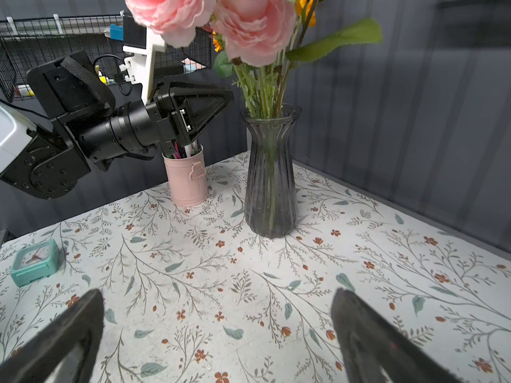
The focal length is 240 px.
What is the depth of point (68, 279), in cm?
39.9
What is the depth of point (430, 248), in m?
0.389
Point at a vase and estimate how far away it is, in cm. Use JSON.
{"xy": [270, 208], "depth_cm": 41.0}
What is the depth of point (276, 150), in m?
0.368
